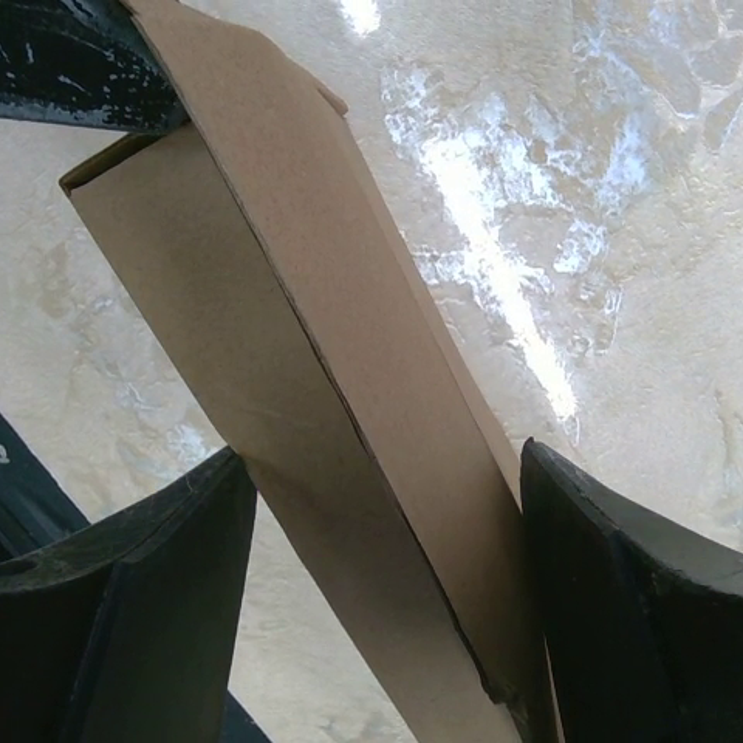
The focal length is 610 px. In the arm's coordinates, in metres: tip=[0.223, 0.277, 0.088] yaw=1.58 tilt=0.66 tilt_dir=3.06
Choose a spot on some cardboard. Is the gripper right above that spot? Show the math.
Cardboard: at (364, 502)
Spot straight below the gripper: (390, 454)
Error right in the image ≈ -0.007 m
Error up in the image ≈ -0.001 m
Image right, in the arm's axes = (cos(yaw), sin(yaw)) = (cos(1.58), sin(1.58)) = (-0.009, 1.000)
Image up, in the arm's axes = (-sin(yaw), cos(yaw)) = (-1.000, -0.009)
Move = error right * image right + error up * image up = -0.007 * (-0.009, 1.000) + (-0.001) * (-1.000, -0.009) = (0.001, -0.007) m
New position = tip + move = (0.223, 0.277) + (0.001, -0.007) = (0.224, 0.270) m
Length of the move = sqrt(0.001^2 + (-0.007)^2) = 0.007 m
Lined up (within 0.02 m)? 0.007 < 0.02, so yes
